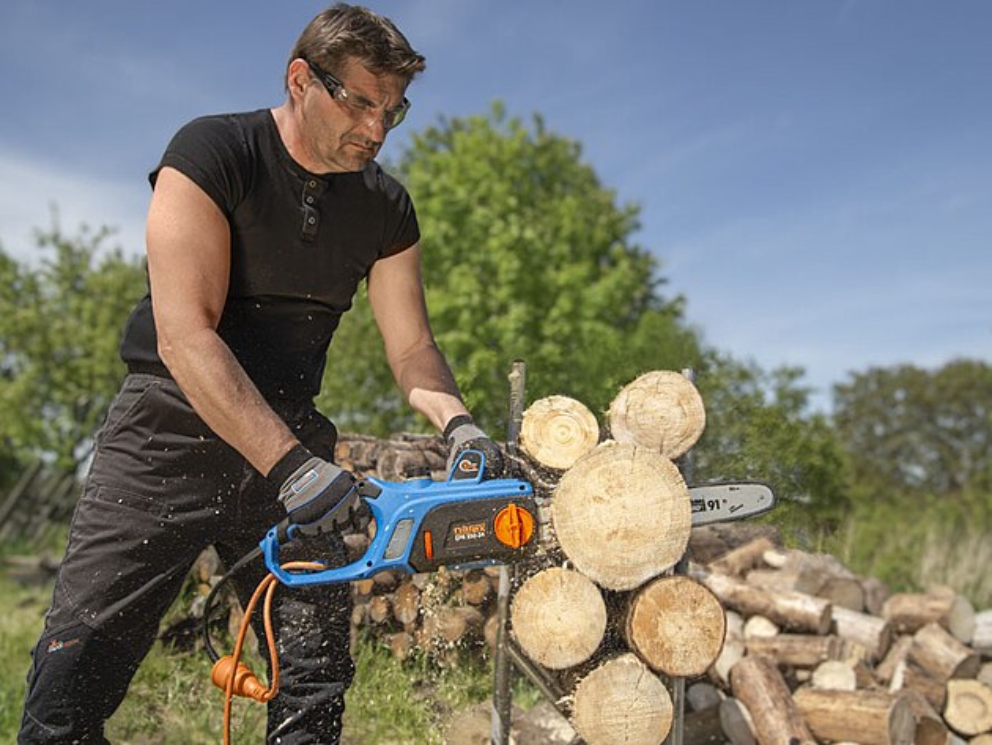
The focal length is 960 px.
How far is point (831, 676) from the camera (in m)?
4.582
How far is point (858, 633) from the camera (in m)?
5.031
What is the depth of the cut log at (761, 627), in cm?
492.2
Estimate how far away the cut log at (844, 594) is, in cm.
524.2
